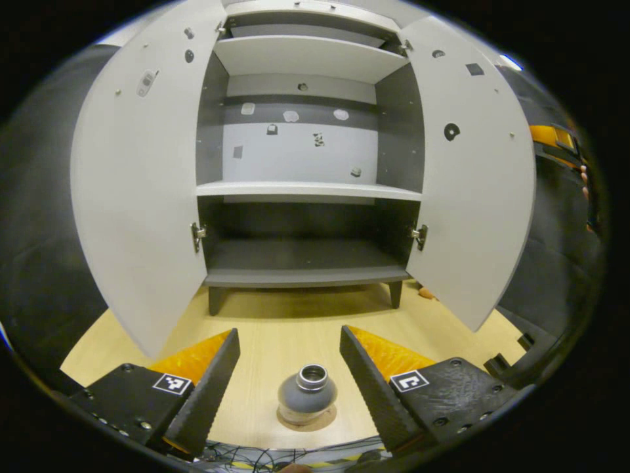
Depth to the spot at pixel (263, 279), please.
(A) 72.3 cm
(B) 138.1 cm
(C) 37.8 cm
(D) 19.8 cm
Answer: C
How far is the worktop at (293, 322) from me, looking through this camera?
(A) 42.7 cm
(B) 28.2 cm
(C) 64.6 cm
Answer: A
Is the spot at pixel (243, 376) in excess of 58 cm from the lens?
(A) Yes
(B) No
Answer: B
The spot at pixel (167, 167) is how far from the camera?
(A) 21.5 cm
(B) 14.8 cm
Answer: A
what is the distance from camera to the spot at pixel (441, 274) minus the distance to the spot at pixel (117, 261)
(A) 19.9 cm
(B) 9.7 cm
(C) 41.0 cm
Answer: A
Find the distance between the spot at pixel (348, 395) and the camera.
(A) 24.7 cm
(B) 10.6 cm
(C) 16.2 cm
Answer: A
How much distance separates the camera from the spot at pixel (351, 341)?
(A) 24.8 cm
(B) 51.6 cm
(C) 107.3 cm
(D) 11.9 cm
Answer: D
